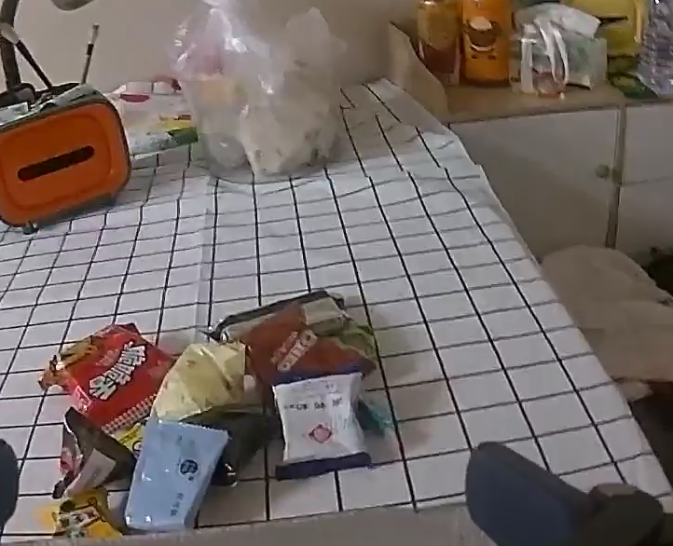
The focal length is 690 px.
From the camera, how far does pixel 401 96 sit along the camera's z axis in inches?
43.79

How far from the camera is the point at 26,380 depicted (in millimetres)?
568

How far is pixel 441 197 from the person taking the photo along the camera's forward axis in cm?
79.6

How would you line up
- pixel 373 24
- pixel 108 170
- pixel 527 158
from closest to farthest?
pixel 108 170 → pixel 527 158 → pixel 373 24

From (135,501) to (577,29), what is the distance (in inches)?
36.99

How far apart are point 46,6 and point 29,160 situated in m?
0.491

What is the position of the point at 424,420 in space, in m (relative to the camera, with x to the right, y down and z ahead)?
(0.065, 0.107, 0.496)

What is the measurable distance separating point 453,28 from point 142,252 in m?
0.610

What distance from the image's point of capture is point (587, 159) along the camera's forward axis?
3.381 ft

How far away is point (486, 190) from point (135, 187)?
459 mm

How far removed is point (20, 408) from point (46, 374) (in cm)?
4.1

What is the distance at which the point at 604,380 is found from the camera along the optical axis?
510 millimetres

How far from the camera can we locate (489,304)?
612 mm

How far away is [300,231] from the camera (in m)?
0.762

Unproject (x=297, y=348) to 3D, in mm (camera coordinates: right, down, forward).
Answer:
(-28, 56, 512)

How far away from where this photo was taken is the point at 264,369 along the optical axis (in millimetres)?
509

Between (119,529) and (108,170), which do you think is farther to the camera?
(108,170)

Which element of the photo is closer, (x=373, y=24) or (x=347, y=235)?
(x=347, y=235)

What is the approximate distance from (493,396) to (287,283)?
0.246 m

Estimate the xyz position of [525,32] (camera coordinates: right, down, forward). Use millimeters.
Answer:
(293, -362, 984)

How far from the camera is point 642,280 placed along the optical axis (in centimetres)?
104.7

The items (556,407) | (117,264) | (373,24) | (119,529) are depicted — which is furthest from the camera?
(373,24)

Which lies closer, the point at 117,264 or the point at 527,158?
the point at 117,264
